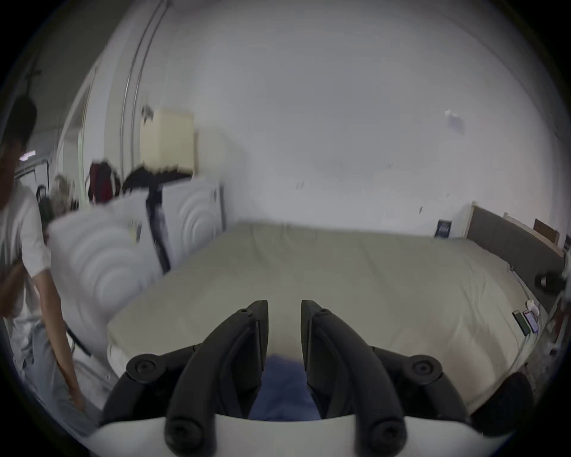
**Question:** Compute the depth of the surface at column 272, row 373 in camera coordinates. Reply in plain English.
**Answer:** 30.9 centimetres.

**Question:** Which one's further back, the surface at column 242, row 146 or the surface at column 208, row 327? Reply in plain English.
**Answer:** The surface at column 242, row 146, by depth.

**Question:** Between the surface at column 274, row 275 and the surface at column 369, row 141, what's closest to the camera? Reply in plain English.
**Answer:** Should be the surface at column 274, row 275.

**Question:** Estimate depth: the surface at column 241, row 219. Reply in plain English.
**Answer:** Roughly 139.0 centimetres from the viewpoint.

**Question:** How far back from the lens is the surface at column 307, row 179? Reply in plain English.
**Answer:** That's 117.2 centimetres.

